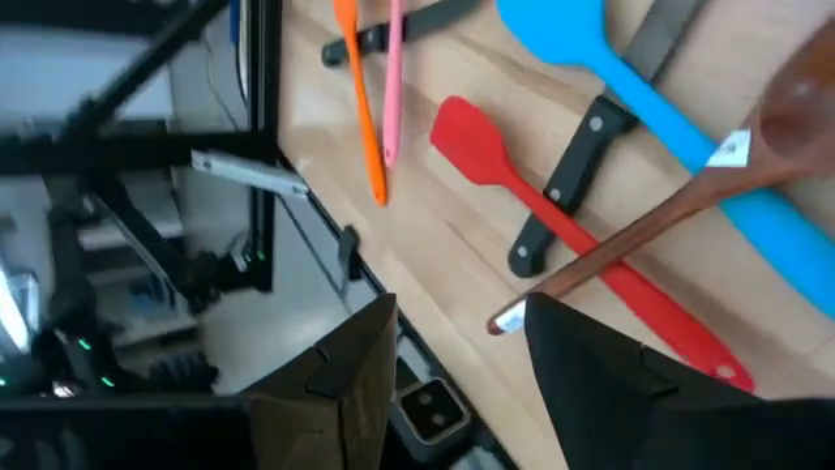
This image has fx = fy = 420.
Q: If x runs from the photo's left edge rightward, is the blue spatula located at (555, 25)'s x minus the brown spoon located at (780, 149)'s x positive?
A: no
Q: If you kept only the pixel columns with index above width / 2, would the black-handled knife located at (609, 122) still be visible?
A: yes
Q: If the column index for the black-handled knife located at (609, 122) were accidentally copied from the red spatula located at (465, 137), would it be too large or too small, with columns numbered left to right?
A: too small
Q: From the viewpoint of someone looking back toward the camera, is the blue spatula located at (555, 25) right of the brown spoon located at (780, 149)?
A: yes
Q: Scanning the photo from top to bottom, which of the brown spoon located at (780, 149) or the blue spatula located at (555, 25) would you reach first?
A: the blue spatula
